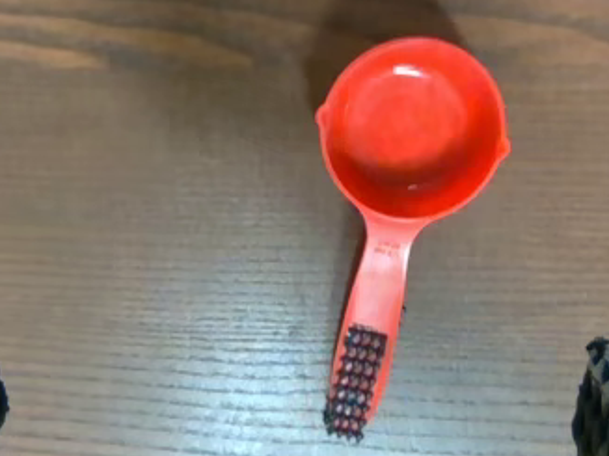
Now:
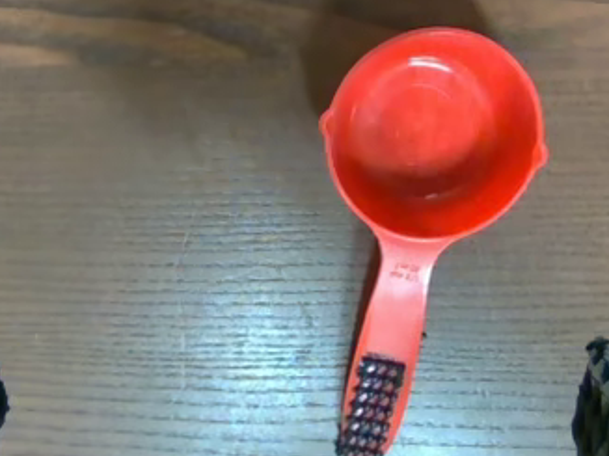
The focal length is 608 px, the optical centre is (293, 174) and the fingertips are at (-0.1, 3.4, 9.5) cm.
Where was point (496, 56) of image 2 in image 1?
[467, 64]
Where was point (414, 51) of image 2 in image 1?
[396, 58]
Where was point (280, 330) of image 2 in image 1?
[276, 306]
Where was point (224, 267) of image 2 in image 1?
[228, 248]
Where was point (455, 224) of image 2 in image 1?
[432, 207]
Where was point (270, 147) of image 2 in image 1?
[273, 143]
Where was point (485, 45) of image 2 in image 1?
[457, 54]
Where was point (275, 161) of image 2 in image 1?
[276, 156]
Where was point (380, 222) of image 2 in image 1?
[366, 203]
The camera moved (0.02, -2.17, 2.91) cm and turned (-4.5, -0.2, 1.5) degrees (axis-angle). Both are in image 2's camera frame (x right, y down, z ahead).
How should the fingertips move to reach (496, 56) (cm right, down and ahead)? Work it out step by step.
Same point in image 1: (467, 64)
Lens distortion: small
Without the rotation = (467, 64) rotated by (4.5, 0.2, -1.5) degrees = (469, 9)
Shift in y = 9 − 56 = -47 px
Pixels from centre = 9 − 174 = -165 px
Depth = (focal length × move down − pixels from centre × move ahead) / shift = (608 × (-2.17) − (-165) × 2.91) / (-47) = (-1319.36 − (-480.15)) / (-47) = -839.21 / (-47) = 17.9 cm
Right of the camera = (x − centre x) × depth / focal length = (496 − 293) × 17.9 / 608 = 6.0 cm
Down from the camera = (y − centre y) × depth / focal length = (56 − 174) × 17.9 / 608 = -3.5 cm
From the fingertips = (right, down, depth) − fingertips = (6.0, -3.5, 17.9) − (-0.1, 3.4, 9.5) = (6.1, -6.9, 8.4) cm
Between the fingers? no
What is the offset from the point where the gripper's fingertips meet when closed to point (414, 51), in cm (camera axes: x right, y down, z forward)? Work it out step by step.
Same point in image 1: (396, 58)
Lens distortion: small
Without the rotation = (396, 58) rotated by (4.5, 0.2, -1.5) degrees = (396, 5)
Shift in y = 5 − 51 = -46 px
Pixels from centre = 5 − 174 = -169 px
Depth = (focal length × move down − pixels from centre × move ahead) / shift = (608 × (-2.17) − (-169) × 2.91) / (-46) = (-1319.36 − (-491.79)) / (-46) = -827.57 / (-46) = 18.0 cm
Right of the camera = (x − centre x) × depth / focal length = (414 − 293) × 18.0 / 608 = 3.6 cm
Down from the camera = (y − centre y) × depth / focal length = (51 − 174) × 18.0 / 608 = -3.6 cm
From the fingertips = (right, down, depth) − fingertips = (3.6, -3.6, 18.0) − (-0.1, 3.4, 9.5) = (3.7, -7.0, 8.5) cm
Between the fingers? no
